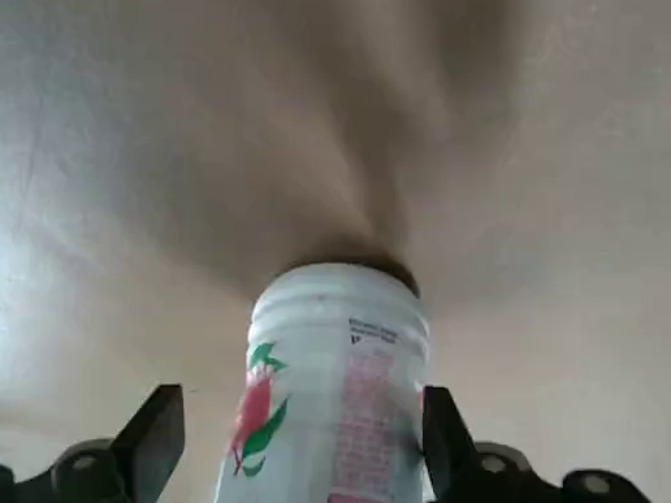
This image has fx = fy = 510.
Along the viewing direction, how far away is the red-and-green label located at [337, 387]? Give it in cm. Roughly 14.2 centimeters.
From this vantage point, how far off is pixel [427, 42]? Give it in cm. Its depth is about 10.8 centimeters.
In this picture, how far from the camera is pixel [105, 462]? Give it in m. About 0.103 meters.
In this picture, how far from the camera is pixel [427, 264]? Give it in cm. Looks like 17.4 centimeters.
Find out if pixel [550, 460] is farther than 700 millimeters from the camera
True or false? False.
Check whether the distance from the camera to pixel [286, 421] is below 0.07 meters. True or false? False.
